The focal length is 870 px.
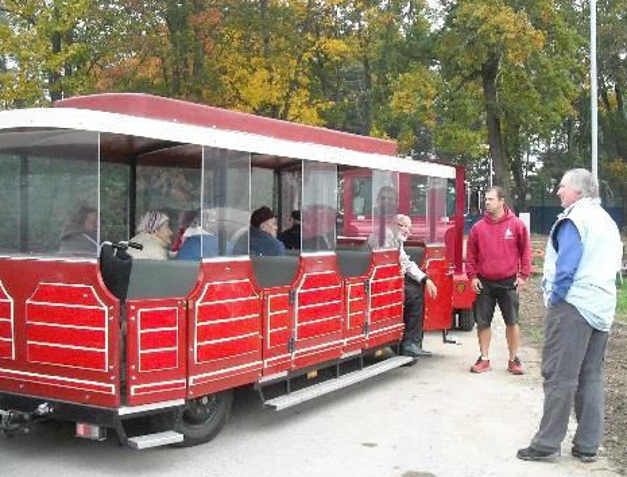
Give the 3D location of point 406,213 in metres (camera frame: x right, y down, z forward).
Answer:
(1.00, -0.27, 9.32)

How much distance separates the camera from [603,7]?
35559mm

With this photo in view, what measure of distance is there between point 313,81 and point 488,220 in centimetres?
1939

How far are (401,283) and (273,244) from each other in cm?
225

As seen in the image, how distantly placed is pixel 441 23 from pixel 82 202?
23.4 m

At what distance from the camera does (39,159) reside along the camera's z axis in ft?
19.7

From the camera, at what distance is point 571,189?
5869mm

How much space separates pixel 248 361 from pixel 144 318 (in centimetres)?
114

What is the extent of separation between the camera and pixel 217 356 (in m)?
6.14

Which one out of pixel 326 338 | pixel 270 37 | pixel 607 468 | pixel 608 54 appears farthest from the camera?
pixel 608 54

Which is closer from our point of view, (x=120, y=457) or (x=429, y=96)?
(x=120, y=457)

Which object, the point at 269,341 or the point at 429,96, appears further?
the point at 429,96

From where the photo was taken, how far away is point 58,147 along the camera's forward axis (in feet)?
19.3

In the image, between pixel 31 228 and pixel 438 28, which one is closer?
pixel 31 228

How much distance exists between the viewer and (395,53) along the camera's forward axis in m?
27.2

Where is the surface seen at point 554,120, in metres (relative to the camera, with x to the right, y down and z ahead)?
(7.92, -3.88, 28.15)

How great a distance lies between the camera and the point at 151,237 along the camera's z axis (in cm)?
673

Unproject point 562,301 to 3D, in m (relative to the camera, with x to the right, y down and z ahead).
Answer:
(1.69, 0.43, 5.81)

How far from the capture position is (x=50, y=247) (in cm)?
588

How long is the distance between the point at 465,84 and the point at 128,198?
73.7 feet

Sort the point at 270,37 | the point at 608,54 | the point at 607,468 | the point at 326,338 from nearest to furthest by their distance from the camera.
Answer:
the point at 607,468
the point at 326,338
the point at 270,37
the point at 608,54

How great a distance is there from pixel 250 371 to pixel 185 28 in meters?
17.6

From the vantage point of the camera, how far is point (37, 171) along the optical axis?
6.06 meters
